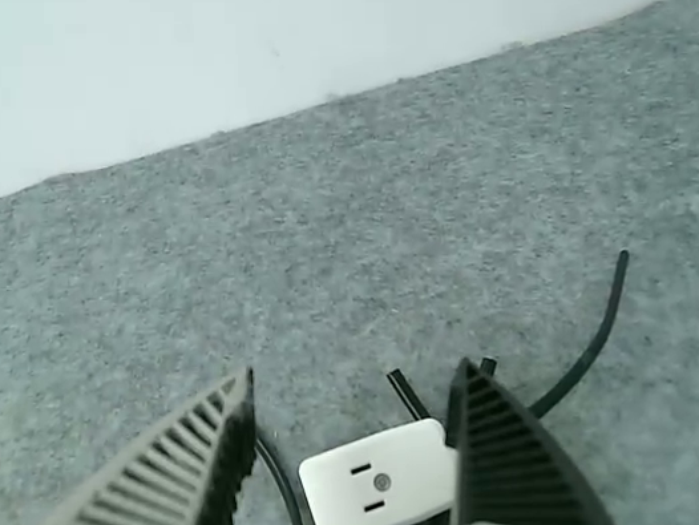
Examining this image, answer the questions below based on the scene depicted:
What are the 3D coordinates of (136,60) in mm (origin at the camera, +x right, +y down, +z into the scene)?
(-124, -117, 346)

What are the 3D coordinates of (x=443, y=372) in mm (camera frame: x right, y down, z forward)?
(38, 45, 243)

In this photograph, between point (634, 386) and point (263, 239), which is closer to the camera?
point (634, 386)

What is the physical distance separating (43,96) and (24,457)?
0.211 m

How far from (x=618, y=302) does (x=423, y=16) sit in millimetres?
217

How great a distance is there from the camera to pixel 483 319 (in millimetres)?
259

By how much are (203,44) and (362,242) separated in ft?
0.514

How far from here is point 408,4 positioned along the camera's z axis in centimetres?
36.9

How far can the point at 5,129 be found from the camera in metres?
0.351

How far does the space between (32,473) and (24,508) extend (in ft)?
0.047

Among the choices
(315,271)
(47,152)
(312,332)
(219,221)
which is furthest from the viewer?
(47,152)

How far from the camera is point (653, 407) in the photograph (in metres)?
0.222

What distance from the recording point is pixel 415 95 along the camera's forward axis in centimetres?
38.4

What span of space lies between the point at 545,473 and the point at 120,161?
0.352m

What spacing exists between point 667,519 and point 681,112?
0.229 meters

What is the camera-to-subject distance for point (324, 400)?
241 millimetres

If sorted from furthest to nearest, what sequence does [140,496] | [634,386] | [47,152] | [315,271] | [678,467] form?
1. [47,152]
2. [315,271]
3. [634,386]
4. [678,467]
5. [140,496]

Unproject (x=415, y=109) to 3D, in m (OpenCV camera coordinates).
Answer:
(0.040, -0.094, 0.374)

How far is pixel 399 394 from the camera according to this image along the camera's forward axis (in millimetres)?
221

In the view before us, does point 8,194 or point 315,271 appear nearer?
point 315,271

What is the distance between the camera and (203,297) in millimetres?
290

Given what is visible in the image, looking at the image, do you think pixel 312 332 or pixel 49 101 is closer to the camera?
pixel 312 332

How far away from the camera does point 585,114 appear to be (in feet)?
1.137
